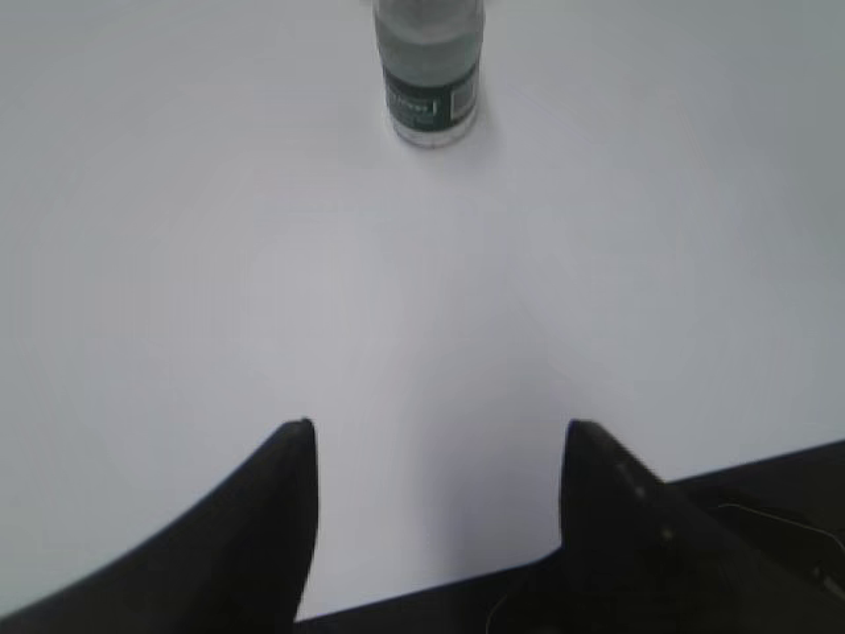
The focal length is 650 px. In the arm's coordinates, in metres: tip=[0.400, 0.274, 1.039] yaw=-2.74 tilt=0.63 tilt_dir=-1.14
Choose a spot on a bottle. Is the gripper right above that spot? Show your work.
Bottle: pixel (429, 38)
Spot straight below the gripper: (436, 469)
Error right in the image ≈ -0.005 m
Error up in the image ≈ 0.212 m
Image right, in the arm's axes = (cos(yaw), sin(yaw)) = (cos(-2.74), sin(-2.74)) = (-0.920, -0.391)
Image up, in the arm's axes = (-sin(yaw), cos(yaw)) = (0.391, -0.920)
Move = error right * image right + error up * image up = -0.005 * (-0.920, -0.391) + 0.212 * (0.391, -0.920) = (0.087, -0.193) m
Goal = tip + move = (0.400, 0.274) + (0.087, -0.193) = (0.487, 0.081) m
Distance to move = sqrt(0.087^2 + (-0.193)^2) = 0.212 m
Lined up (within 0.02 m)? 0.212 >= 0.02, so no
